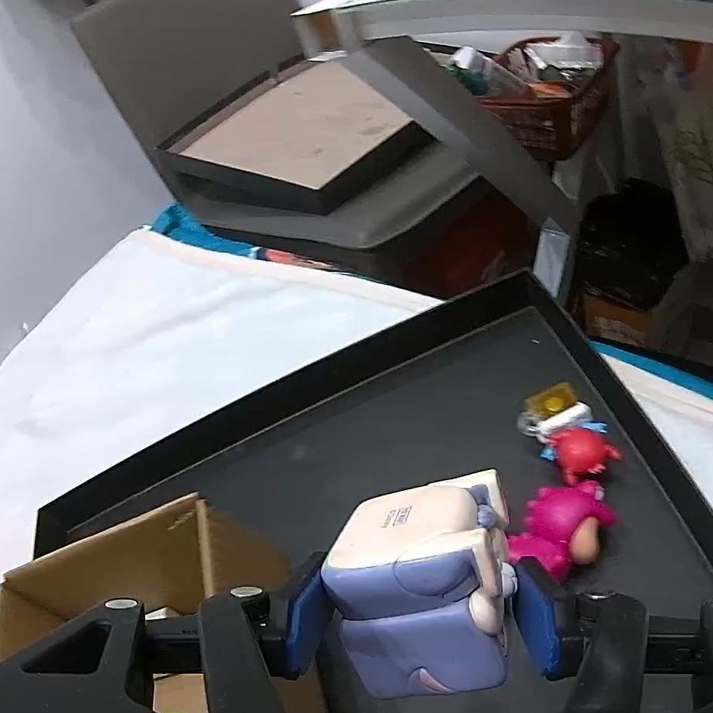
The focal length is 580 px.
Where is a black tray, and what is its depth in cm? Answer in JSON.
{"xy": [419, 403], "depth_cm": 36.0}
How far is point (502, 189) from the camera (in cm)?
56.9
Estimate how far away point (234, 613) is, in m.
0.088
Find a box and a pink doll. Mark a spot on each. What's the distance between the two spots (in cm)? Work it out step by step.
Box: at (177, 554), depth ≈ 26.0 cm
Pink doll: at (565, 516), depth ≈ 26.2 cm
Offset in the image plane ≈ 18.7 cm
Depth offset = 26.2 - 26.0 = 0.2 cm
Total distance = sqrt(offset in the image plane^2 + depth offset^2) = sqrt(18.7^2 + 0.2^2) = 18.7 cm
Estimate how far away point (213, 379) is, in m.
0.441
